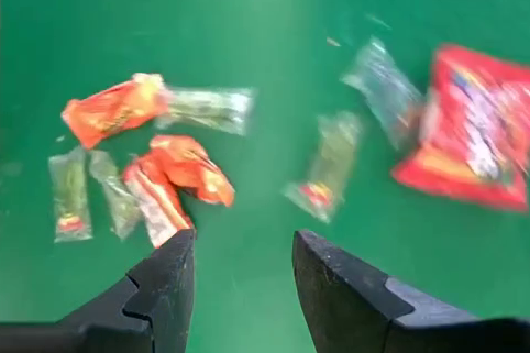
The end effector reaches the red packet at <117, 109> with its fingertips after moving 9.0 centimeters to the left, 1.5 centimeters up and 18.8 centimeters forward.
